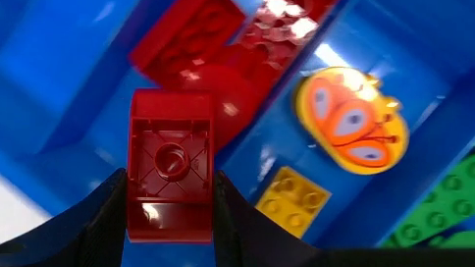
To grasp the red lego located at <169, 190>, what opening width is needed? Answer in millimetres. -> It's about 31 millimetres across.
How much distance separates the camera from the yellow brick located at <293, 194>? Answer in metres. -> Its depth is about 0.225 metres.
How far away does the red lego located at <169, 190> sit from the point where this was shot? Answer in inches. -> Around 5.4 inches.
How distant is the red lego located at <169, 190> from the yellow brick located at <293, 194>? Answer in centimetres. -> About 11.2 centimetres apart.
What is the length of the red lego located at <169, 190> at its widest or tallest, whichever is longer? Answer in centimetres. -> Maybe 5.6 centimetres.
